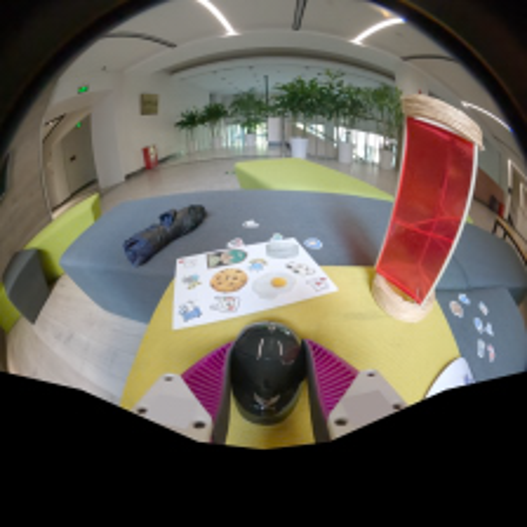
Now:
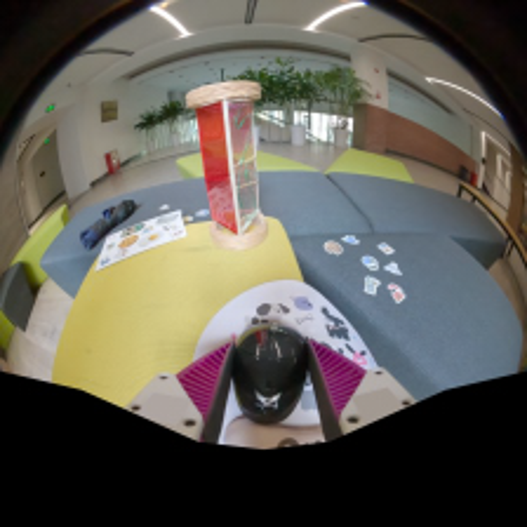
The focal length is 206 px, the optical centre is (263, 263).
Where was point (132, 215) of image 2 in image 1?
[202, 226]
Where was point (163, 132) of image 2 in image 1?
[204, 134]
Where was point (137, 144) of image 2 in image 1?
[177, 143]
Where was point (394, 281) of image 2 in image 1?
[490, 342]
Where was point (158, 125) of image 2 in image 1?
[200, 126]
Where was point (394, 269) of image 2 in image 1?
[489, 330]
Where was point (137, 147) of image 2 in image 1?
[176, 145]
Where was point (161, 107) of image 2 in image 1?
[204, 107]
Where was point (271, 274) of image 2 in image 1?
[446, 352]
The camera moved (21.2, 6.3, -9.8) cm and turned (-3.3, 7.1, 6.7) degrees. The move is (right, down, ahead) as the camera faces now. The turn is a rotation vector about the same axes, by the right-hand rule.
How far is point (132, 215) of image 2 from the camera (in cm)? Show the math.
In image 1: (202, 226)
Lens distortion: too large to triangulate
Estimated depth ≈ 58.1 cm
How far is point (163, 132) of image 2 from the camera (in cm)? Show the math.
In image 1: (204, 134)
Lens distortion: too large to triangulate
Estimated depth ≈ 454.2 cm
